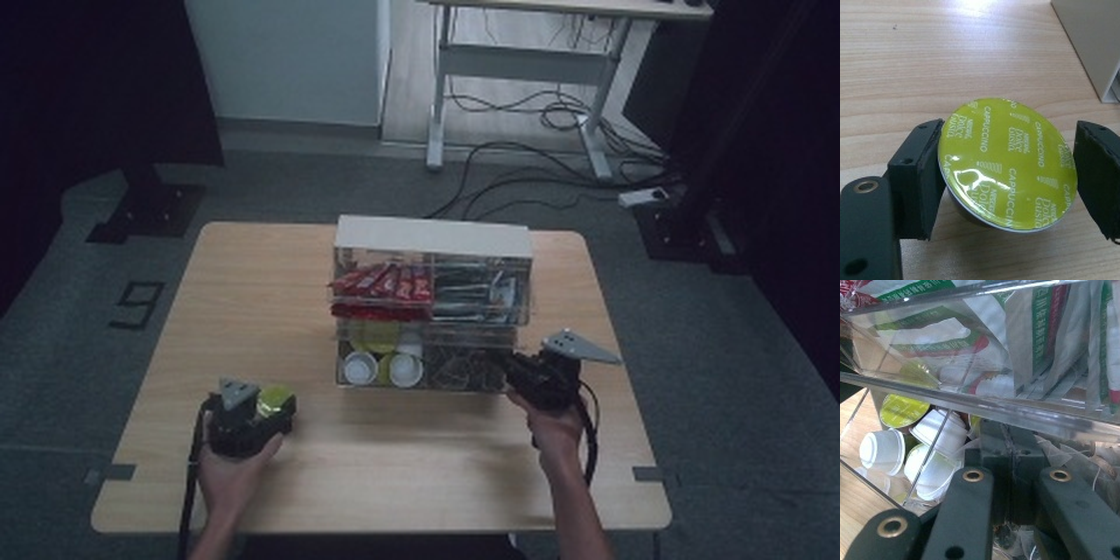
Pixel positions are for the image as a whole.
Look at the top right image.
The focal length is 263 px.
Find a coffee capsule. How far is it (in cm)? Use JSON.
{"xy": [1009, 151], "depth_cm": 8.2}
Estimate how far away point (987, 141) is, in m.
0.082
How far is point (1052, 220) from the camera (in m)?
0.078
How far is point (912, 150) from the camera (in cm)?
7.8
